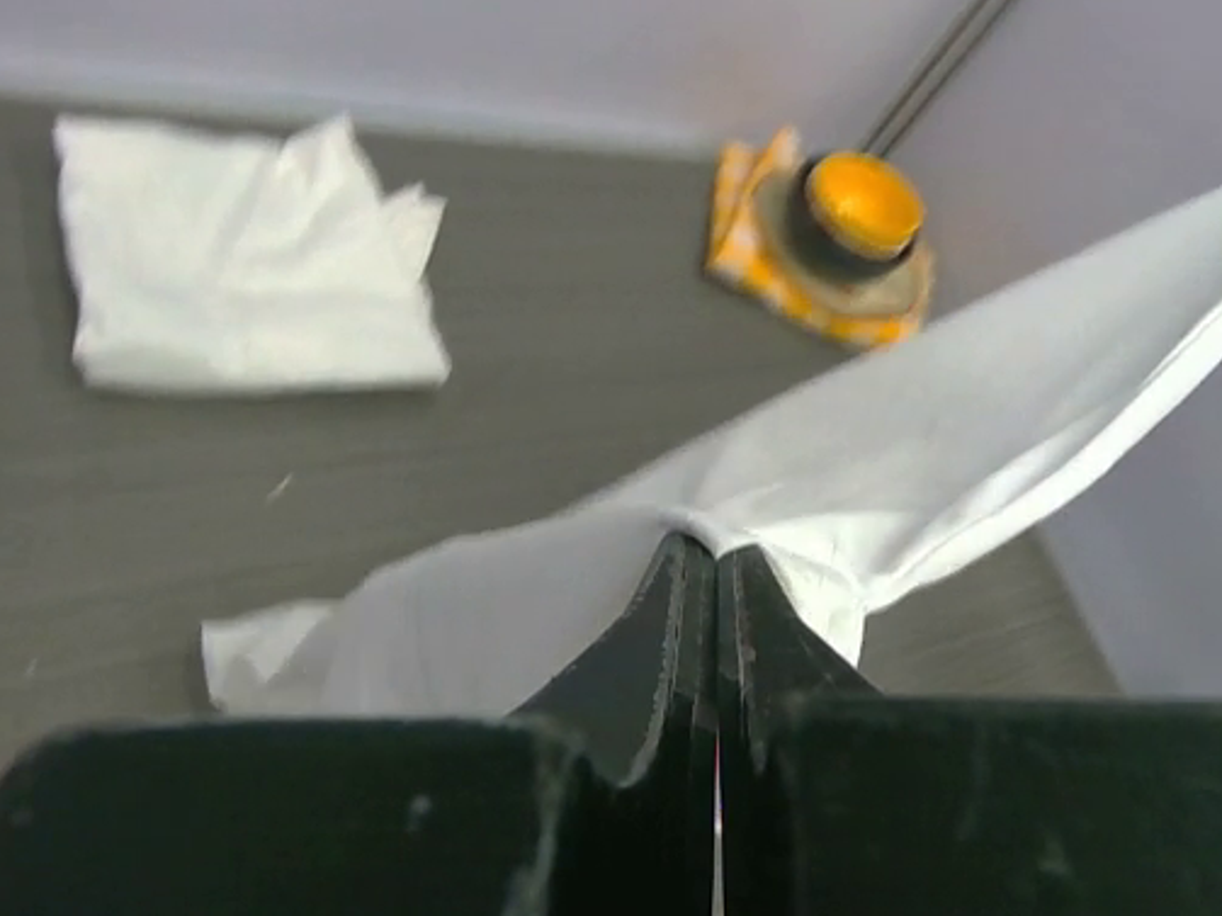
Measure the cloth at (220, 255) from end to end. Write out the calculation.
Actual size ≈ 22.7 cm
Endpoints: (69, 255), (428, 255)
Size in pixels = 428 - 69 = 359 px
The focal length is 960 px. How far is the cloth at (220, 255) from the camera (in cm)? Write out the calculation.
Depth = focal length * actual size / size in pixels = 960 * 22.7 / 359 = 60.7 cm
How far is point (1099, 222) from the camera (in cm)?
90.5
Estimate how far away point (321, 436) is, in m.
0.630
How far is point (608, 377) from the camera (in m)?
0.771
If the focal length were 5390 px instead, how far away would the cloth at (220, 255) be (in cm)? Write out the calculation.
Depth = focal length * actual size / size in pixels = 5390 * 22.7 / 359 = 340.8 cm
